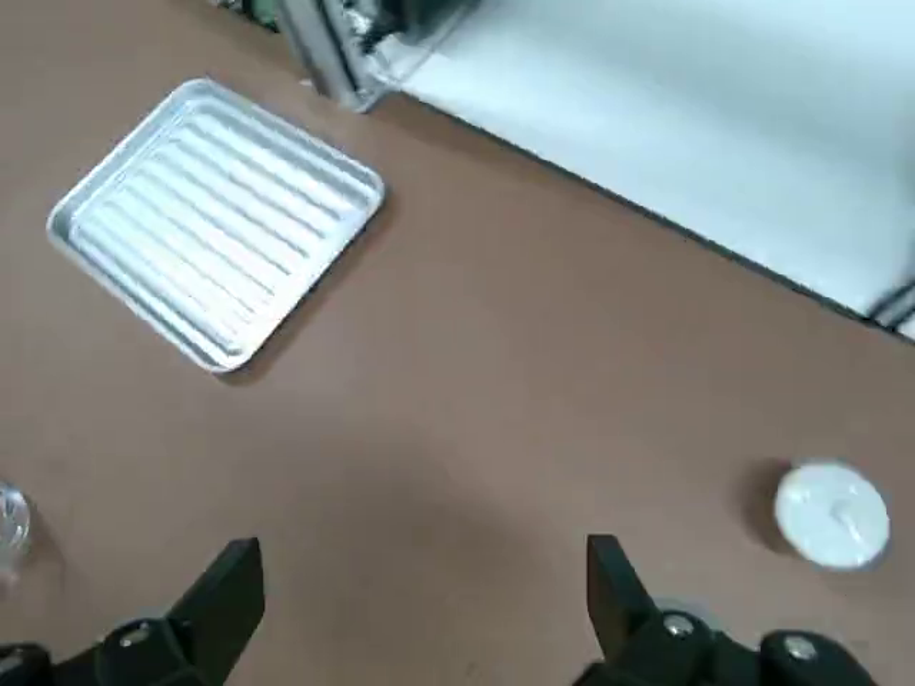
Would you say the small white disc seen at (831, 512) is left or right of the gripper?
Easy: right.
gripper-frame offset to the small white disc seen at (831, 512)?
The gripper should go 19.7 cm to the right, 4.4 cm down and 12.0 cm forward.
